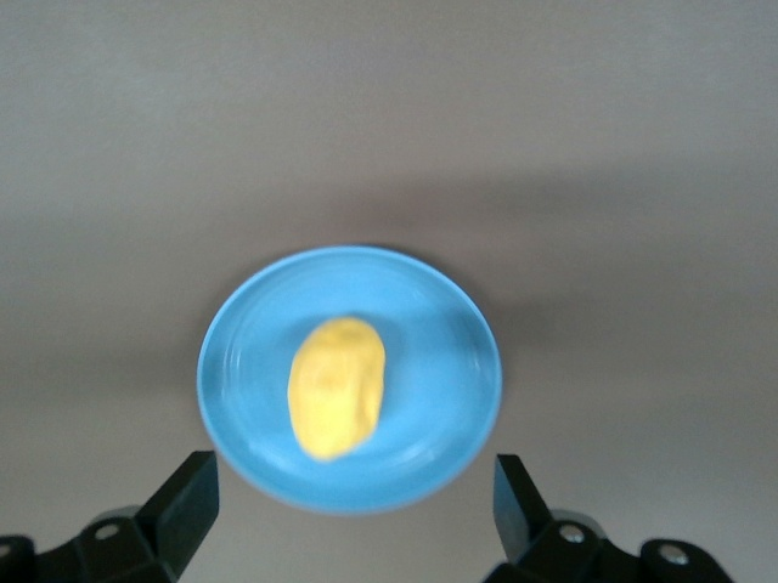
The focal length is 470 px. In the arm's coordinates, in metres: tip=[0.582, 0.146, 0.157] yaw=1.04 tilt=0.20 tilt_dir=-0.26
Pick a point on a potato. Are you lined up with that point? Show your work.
Potato: pixel (336, 377)
Going straight down, the gripper lands at: (360, 324)
Gap right in the picture ≈ -0.015 m
Gap up in the picture ≈ -0.025 m
Picture right, in the arm's axes = (cos(yaw), sin(yaw)) = (cos(1.04), sin(1.04)) = (0.506, 0.862)
Picture up, in the arm's axes = (-sin(yaw), cos(yaw)) = (-0.862, 0.506)
Move = gap right × picture right + gap up × picture up = -0.015 × (0.506, 0.862) + (-0.025) × (-0.862, 0.506) = (0.014, -0.026) m
Target = tip + move = (0.582, 0.146) + (0.014, -0.026) = (0.596, 0.120) m
Length of the move = √(0.014² + (-0.026)²) = 0.030 m
Lined up (within 0.02 m)? 0.030 ≥ 0.02, so no
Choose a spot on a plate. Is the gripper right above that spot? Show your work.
Plate: pixel (444, 373)
Going straight down, the gripper lands at: (360, 324)
Gap right in the picture ≈ 0.056 m
Gap up in the picture ≈ -0.047 m
Picture right, in the arm's axes = (cos(yaw), sin(yaw)) = (cos(1.04), sin(1.04)) = (0.506, 0.862)
Picture up, in the arm's axes = (-sin(yaw), cos(yaw)) = (-0.862, 0.506)
Move = gap right × picture right + gap up × picture up = 0.056 × (0.506, 0.862) + (-0.047) × (-0.862, 0.506) = (0.069, 0.024) m
Target = tip + move = (0.582, 0.146) + (0.069, 0.024) = (0.651, 0.170) m
Length of the move = √(0.069² + 0.024²) = 0.073 m
Lined up (within 0.02 m)? 0.073 ≥ 0.02, so no
